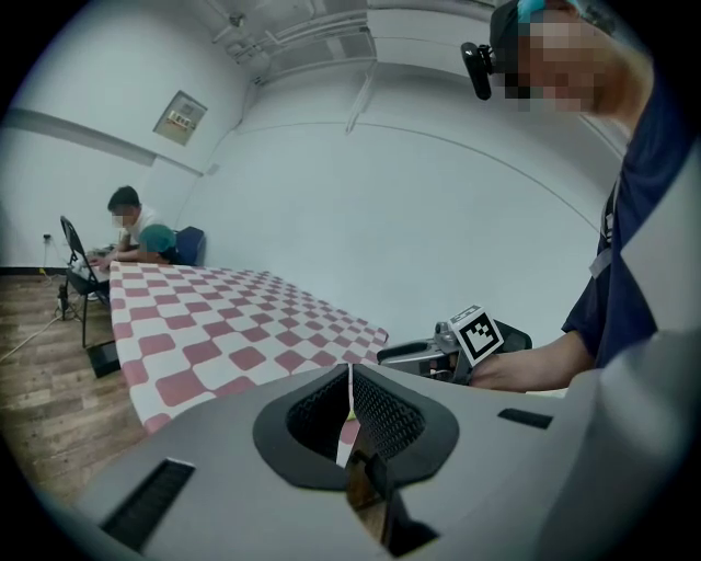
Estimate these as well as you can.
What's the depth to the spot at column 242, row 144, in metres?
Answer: approx. 1.428 metres
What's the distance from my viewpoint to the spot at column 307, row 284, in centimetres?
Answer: approx. 114.9 centimetres
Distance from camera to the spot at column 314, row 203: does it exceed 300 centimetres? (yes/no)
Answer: no
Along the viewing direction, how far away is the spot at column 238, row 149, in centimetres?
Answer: approx. 144.3 centimetres
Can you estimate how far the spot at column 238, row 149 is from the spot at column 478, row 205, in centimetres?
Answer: approx. 247.8 centimetres
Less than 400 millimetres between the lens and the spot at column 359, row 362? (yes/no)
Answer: no
